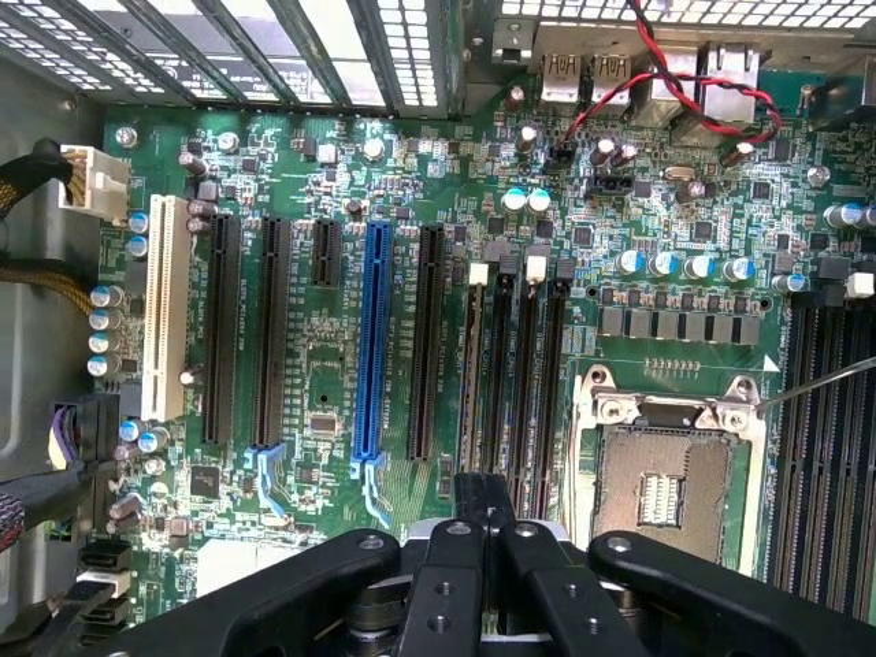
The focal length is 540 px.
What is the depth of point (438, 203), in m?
0.212
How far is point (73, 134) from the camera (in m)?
0.208
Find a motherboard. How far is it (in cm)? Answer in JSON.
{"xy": [360, 308], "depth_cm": 21.5}
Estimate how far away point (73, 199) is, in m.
0.191
